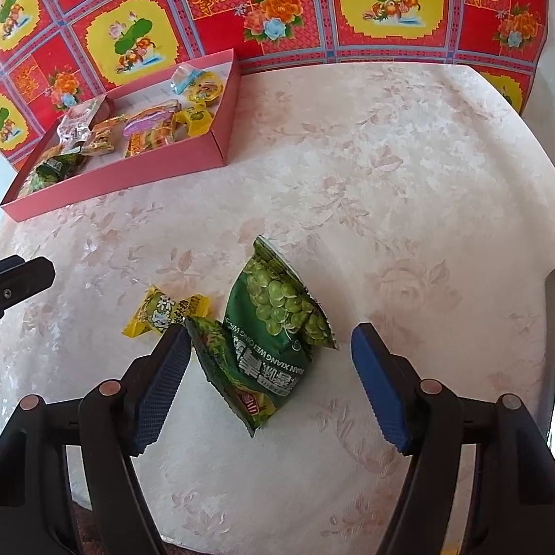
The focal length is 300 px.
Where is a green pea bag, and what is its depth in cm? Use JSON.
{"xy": [254, 356], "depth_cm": 10.8}
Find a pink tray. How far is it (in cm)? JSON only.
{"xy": [208, 151], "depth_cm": 19.6}
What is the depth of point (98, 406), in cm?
6.0
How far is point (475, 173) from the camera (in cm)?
16.1
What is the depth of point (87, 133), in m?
0.271
